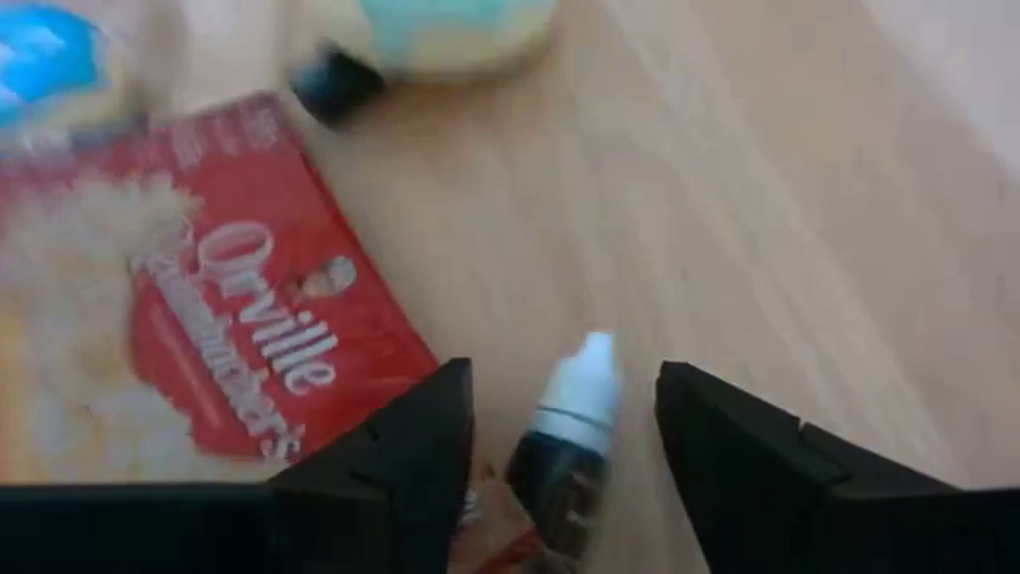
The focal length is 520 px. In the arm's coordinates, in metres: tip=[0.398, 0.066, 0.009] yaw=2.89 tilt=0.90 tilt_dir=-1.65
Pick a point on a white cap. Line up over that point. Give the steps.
White cap: at (568, 418)
Spot straight below the gripper: (564, 382)
Error right in the picture ~ 0.001 m
Error up in the picture ~ -0.009 m
Picture right, in the arm's axes = (cos(yaw), sin(yaw)) = (cos(2.89), sin(2.89)) = (-0.969, 0.249)
Picture up, in the arm's axes = (-sin(yaw), cos(yaw)) = (-0.249, -0.969)
Move = error right * picture right + error up * picture up = 0.001 * (-0.969, 0.249) + (-0.009) * (-0.249, -0.969) = (0.001, 0.009) m
New position = tip + move = (0.398, 0.066) + (0.001, 0.009) = (0.399, 0.075) m
Distance to move = sqrt(0.001**2 + 0.009**2) = 0.009 m
Lined up to begin with (within 0.02 m)? 0.009 < 0.02, so yes
